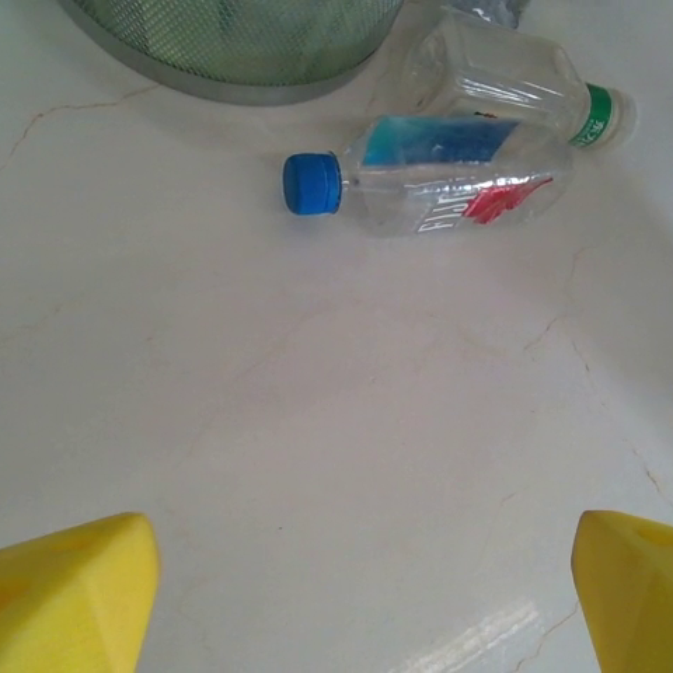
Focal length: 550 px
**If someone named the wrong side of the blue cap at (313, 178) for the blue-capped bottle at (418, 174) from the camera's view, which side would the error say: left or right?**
left

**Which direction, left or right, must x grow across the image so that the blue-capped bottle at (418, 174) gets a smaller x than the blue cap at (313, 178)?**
left

